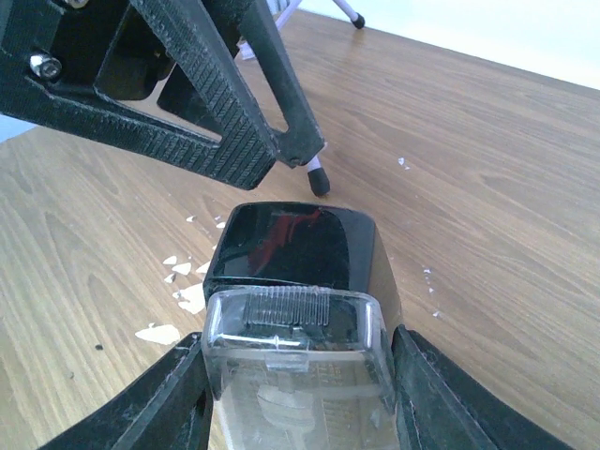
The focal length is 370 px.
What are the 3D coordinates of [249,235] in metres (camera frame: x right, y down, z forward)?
(-0.014, 0.003, 0.103)

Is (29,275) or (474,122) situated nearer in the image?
(29,275)

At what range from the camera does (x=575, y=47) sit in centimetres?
46.3

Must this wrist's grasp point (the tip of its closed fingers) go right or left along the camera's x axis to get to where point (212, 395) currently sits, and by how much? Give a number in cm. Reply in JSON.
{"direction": "left", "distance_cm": 2.3}

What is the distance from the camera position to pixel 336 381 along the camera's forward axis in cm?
8.5

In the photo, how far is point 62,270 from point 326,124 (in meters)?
0.331

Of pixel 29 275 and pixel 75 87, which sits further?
pixel 29 275

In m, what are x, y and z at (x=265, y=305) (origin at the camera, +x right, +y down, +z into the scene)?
(-0.008, 0.019, 0.087)

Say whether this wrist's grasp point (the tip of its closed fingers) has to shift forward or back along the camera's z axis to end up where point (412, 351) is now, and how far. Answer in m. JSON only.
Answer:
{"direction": "back", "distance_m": 0.017}

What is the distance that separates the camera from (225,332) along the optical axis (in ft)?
0.278

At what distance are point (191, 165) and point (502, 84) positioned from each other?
50.1cm

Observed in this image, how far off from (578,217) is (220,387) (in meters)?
0.358

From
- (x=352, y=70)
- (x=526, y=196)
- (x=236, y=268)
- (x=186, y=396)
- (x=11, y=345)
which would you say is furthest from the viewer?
(x=352, y=70)

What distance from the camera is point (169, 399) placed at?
64 mm

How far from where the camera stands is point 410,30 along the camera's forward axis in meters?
0.612

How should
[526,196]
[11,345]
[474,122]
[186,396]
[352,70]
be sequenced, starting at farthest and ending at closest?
[352,70] > [474,122] > [526,196] > [11,345] > [186,396]

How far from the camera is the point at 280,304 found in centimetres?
8.7

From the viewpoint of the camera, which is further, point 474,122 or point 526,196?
point 474,122

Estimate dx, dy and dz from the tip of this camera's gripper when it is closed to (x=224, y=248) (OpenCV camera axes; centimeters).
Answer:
(-2.2, -2.7, 0.5)

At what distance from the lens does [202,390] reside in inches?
3.28

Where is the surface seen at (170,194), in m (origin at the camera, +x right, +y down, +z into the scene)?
(-0.145, -0.035, 0.404)

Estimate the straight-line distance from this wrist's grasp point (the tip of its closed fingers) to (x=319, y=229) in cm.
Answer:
3.3

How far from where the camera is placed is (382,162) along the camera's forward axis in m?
0.400

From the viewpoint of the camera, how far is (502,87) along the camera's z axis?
46.9 cm

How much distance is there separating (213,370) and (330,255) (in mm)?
40

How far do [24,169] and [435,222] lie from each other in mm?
503

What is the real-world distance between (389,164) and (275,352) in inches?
13.49
